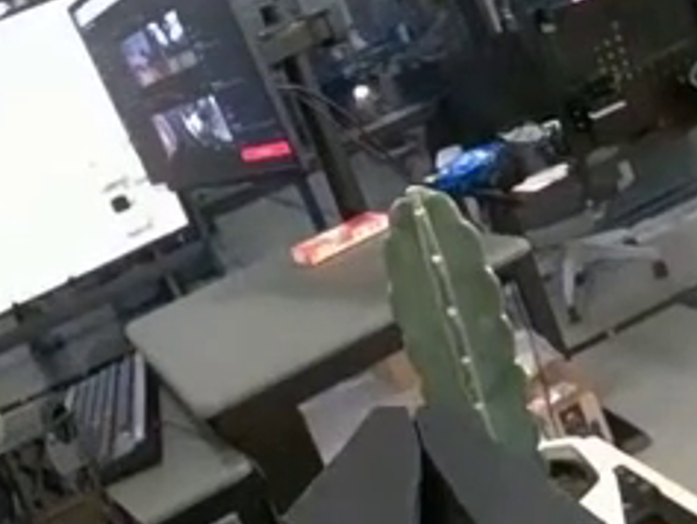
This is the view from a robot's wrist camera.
At what distance from the camera does the point at 207,36 appear?
=> 4 feet
Between the point at 622,110 and the point at 51,316, what's the distance?
=> 7 feet
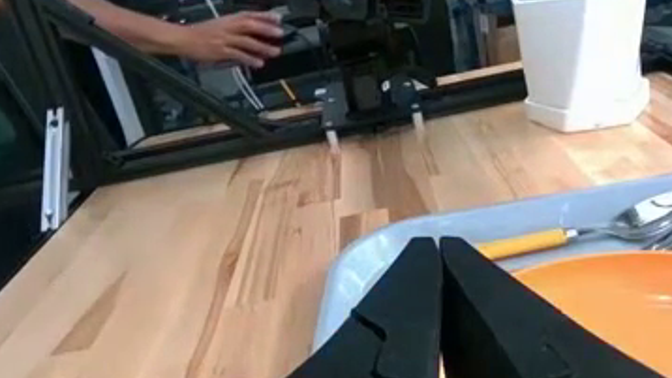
At what distance from the camera does the point at 151,279 appear?
=> 2 feet
Between the point at 121,286 and the point at 669,25, what's the distance?
=> 12 feet
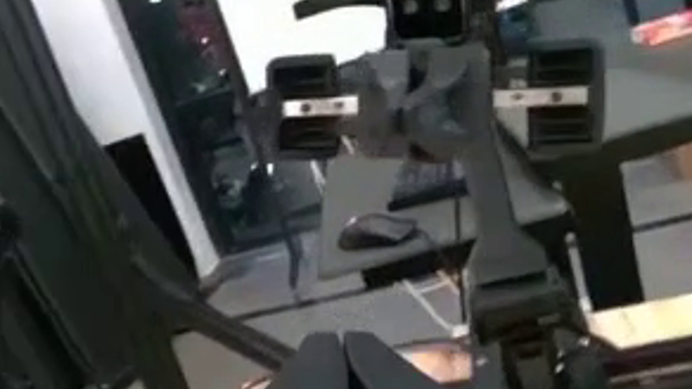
At what distance from the camera does the point at 674,240 appear?
=> 9 feet
Between the point at 437,22 and the point at 190,24, what's the distance?
=> 11 feet
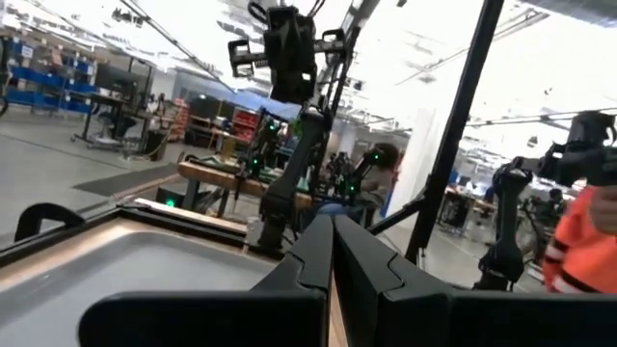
At what distance from the camera does the point at 362,21 appear?
=> 8 feet
Between the point at 184,41 and the point at 420,105, what's the distance?
=> 13 feet
